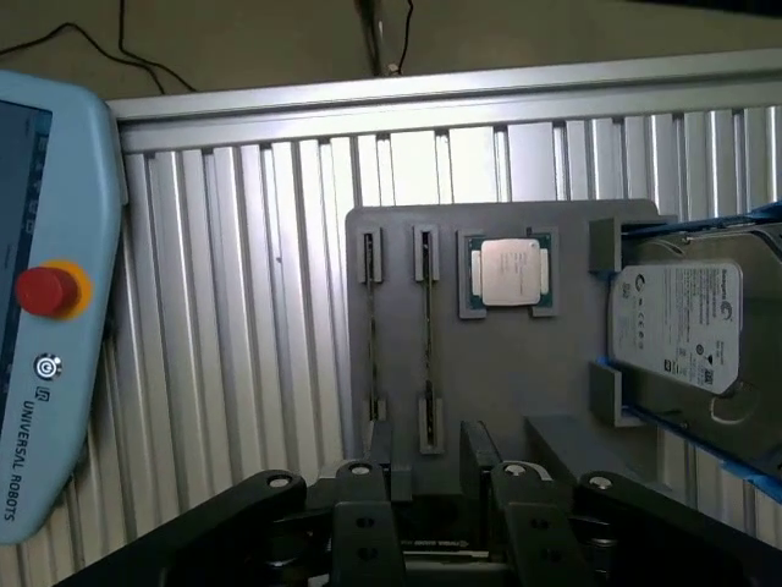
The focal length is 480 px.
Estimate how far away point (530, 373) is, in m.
0.324
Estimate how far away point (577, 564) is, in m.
0.072
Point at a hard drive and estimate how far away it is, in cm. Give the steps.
Location: (697, 296)
Edges: (695, 231), (695, 439)
Apparent span = 439 − 231 = 208 px
Actual span ≈ 10.0 cm
Distance from the camera = focal length × actual span / apparent span = 480 × 10.0 / 208 = 23.1 cm
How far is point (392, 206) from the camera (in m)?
0.320
